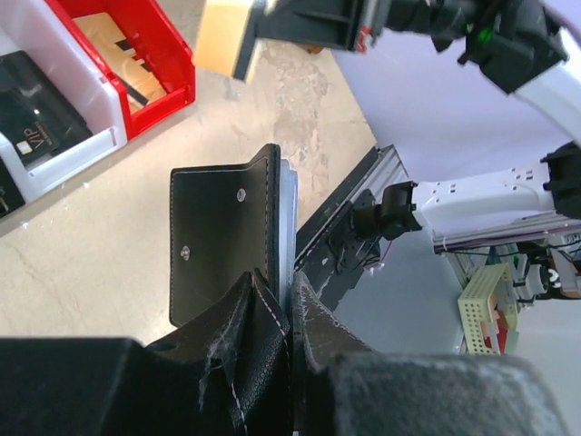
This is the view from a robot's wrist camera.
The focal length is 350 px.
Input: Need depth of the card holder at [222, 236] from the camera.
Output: 6.7 inches, roughly.
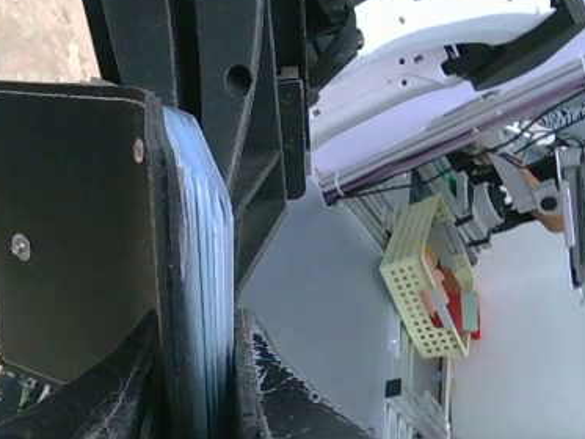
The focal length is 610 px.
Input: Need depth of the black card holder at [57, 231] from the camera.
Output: 6.5 inches, roughly.
